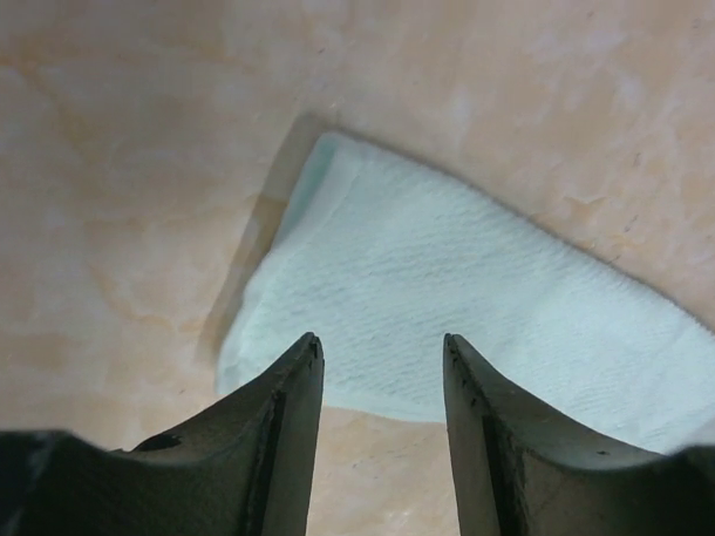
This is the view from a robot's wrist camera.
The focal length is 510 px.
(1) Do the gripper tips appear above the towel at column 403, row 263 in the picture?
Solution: No.
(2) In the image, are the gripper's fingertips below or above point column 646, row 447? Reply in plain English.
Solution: The gripper's fingertips appear above point column 646, row 447 in the image.
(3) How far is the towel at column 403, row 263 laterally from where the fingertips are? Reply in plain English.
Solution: It comes to 9 mm right.
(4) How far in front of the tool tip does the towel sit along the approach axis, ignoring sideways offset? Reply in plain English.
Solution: 67 mm.
